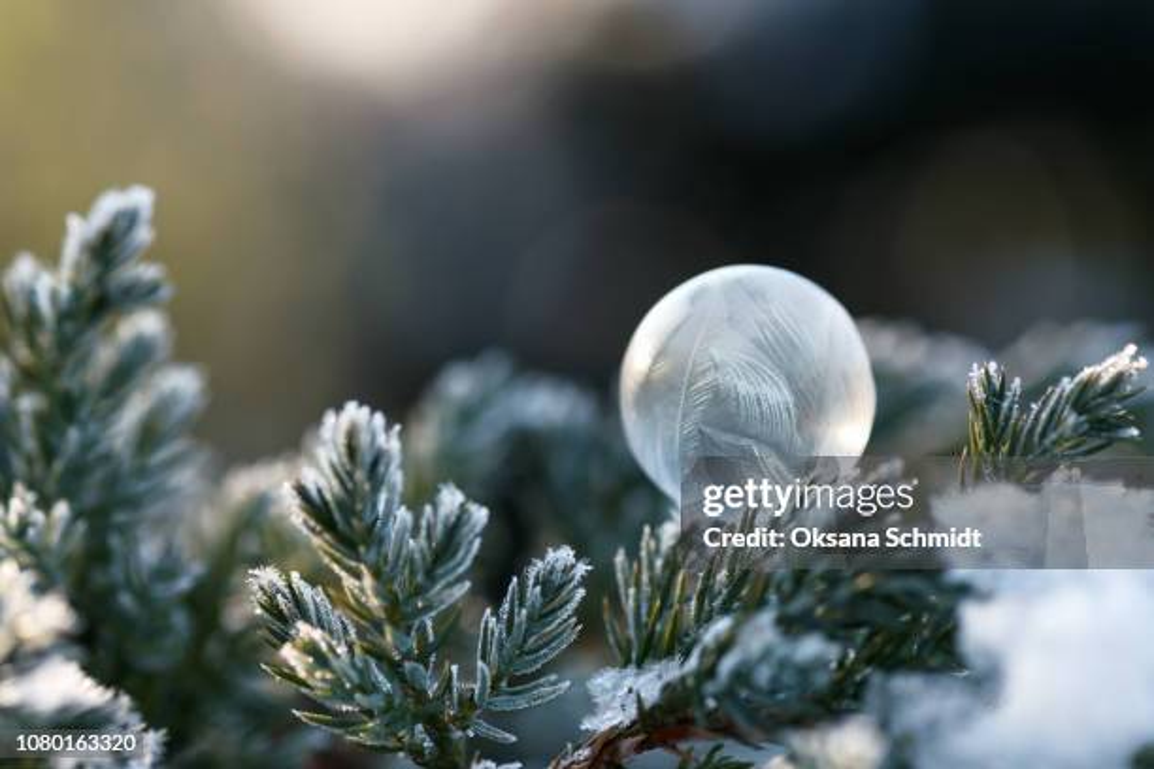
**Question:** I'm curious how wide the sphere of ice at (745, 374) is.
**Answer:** 35 mm

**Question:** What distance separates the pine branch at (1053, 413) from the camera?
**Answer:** 225 mm

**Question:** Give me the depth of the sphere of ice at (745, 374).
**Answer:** 243 mm

